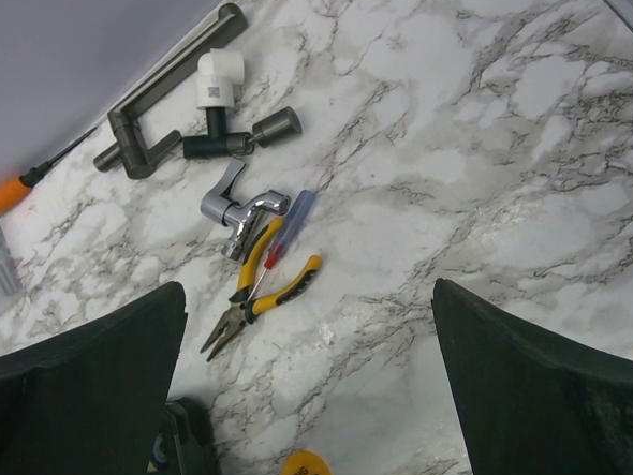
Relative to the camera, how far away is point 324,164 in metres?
0.40

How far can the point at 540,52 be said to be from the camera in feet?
1.11

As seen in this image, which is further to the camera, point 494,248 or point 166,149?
point 166,149

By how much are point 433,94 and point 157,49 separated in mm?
322

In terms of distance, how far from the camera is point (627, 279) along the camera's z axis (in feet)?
1.01

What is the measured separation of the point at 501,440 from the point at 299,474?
354 mm

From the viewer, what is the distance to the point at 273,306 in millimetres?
401

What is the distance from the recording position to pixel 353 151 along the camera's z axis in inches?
15.48

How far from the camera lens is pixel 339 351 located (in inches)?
15.23

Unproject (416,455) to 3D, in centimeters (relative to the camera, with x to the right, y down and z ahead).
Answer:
(8.6, 18.7, 35.6)

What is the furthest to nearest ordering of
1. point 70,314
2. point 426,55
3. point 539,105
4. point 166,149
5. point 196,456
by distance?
point 70,314 → point 166,149 → point 196,456 → point 426,55 → point 539,105

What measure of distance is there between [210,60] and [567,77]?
31.7 cm

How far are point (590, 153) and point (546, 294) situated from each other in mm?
115

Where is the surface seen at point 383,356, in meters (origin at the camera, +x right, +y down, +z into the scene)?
(0.060, 0.106, 0.372)

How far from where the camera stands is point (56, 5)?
0.39 meters

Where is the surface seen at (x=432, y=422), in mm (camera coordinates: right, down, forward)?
(99, 158, 353)

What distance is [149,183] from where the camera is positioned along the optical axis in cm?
48.0

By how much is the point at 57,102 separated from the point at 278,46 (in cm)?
26.6

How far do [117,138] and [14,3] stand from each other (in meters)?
0.14

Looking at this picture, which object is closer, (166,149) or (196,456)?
(196,456)

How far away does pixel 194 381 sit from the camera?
1.453 feet

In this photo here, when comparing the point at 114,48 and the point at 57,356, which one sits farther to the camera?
the point at 114,48

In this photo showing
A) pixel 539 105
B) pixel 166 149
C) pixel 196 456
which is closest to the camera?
pixel 539 105
